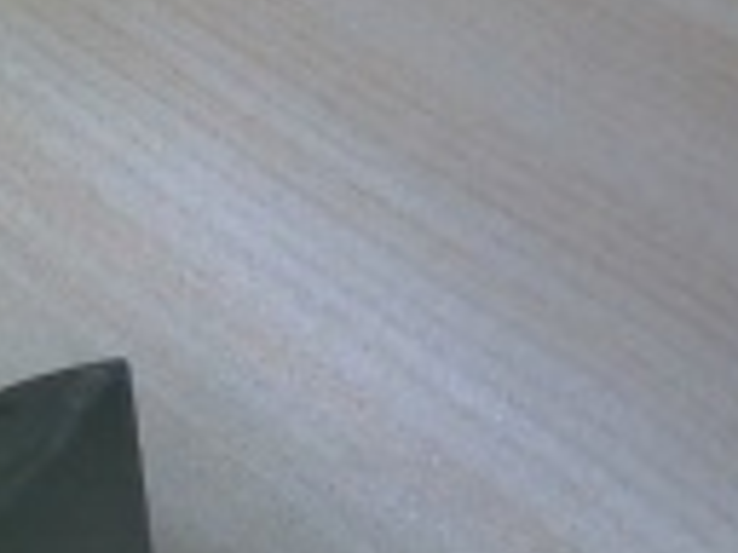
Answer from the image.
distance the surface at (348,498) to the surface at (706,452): 1.2 inches.
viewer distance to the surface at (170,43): 5.3 inches.
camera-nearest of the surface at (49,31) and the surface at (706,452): The surface at (706,452).
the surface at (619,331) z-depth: 4.4 inches.
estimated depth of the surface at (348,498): 4.2 inches.
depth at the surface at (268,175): 4.9 inches.
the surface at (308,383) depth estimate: 4.5 inches.
